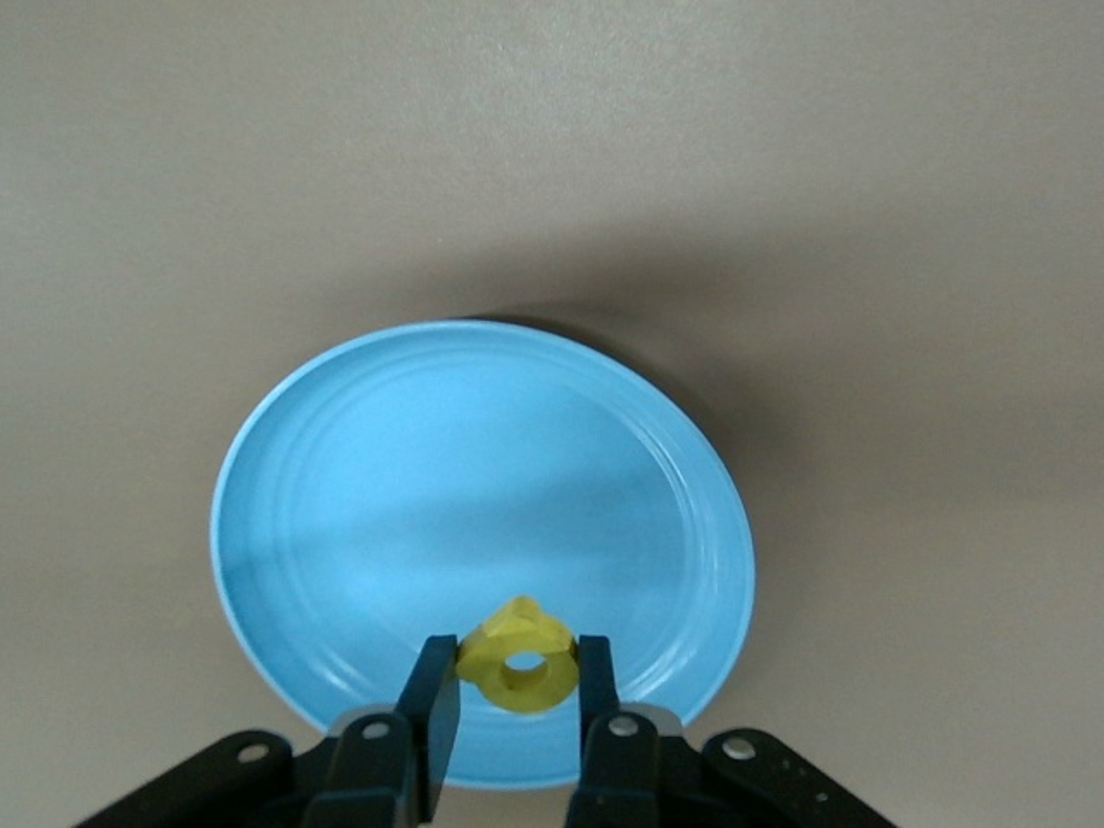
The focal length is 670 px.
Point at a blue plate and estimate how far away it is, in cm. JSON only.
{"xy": [442, 470], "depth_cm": 25.0}
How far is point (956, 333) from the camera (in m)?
0.225
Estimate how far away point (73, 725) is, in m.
0.316
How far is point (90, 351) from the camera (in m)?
0.248
